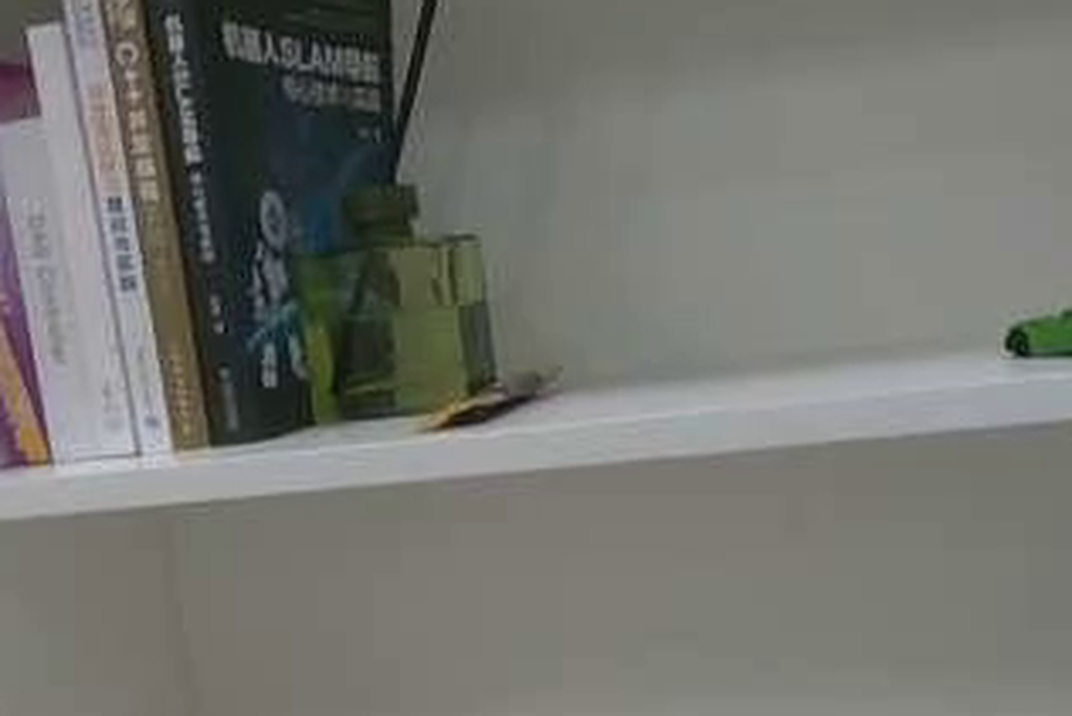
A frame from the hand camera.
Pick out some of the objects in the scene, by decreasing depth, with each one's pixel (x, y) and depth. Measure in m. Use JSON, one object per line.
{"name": "green glass diffuser bottle", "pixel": [395, 320], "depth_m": 0.687}
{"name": "white book", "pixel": [76, 212], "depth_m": 0.648}

